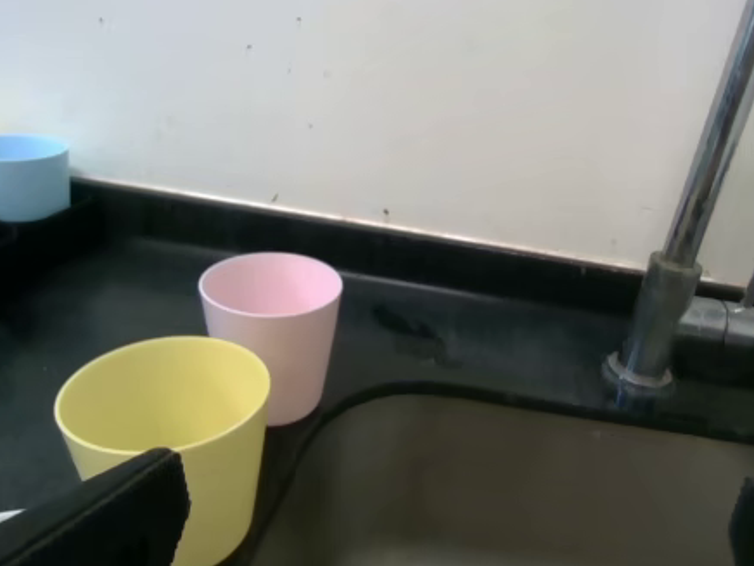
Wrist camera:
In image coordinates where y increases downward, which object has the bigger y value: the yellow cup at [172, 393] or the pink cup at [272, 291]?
the yellow cup

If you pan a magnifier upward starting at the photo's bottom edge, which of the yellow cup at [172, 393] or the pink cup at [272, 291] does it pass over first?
the yellow cup

